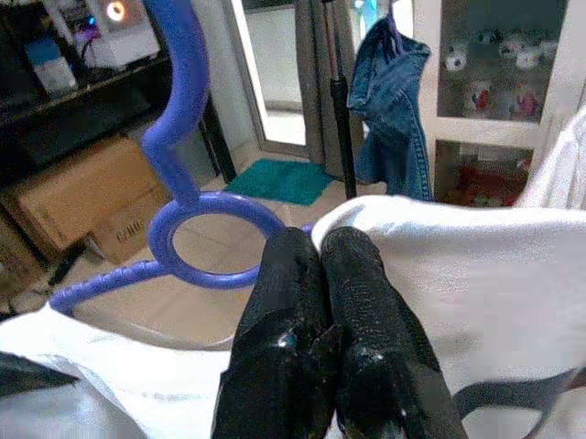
Q: How far back from the lens is point (315,249)?
[A] 0.086 m
[B] 0.042 m
[C] 0.175 m
A: A
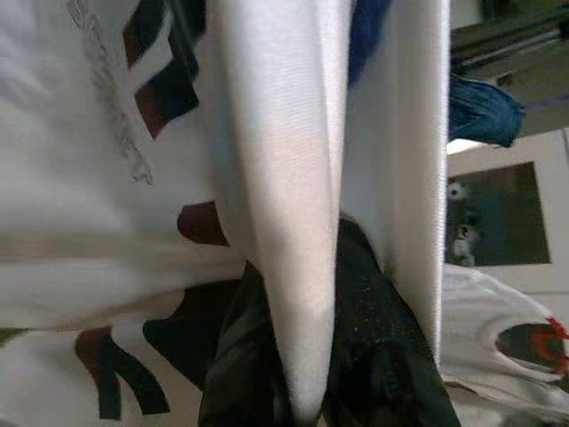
Q: How far back from the lens is point (385,252)?
[A] 0.075 m
[B] 0.107 m
[C] 0.036 m
[D] 0.052 m
A: A
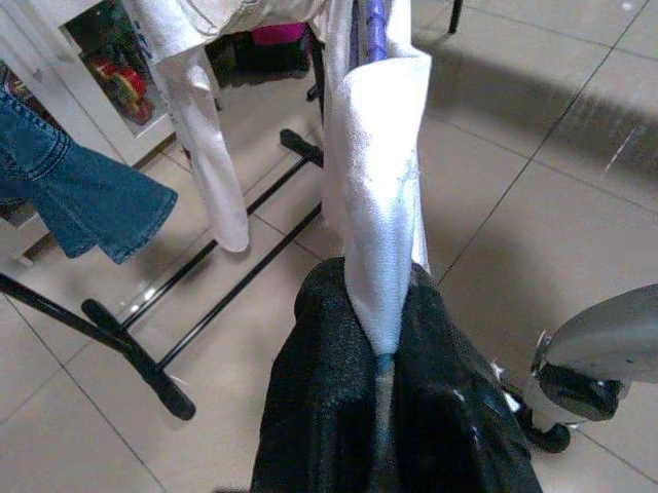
Q: How far back from the lens is point (389,145)?
[A] 0.064 m
[B] 0.033 m
[C] 0.017 m
A: A
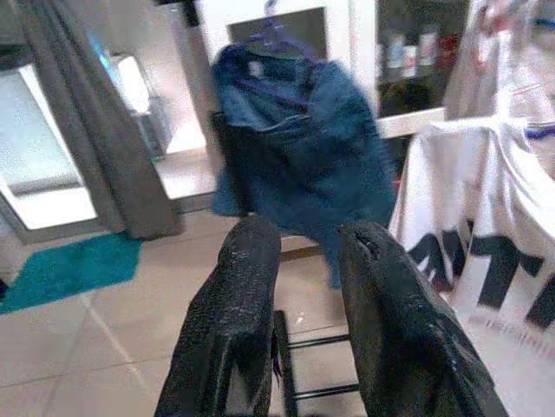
Q: How far back from the lens is point (452,143)?
[A] 0.133 m
[B] 0.666 m
[C] 0.390 m
[D] 0.228 m
A: C
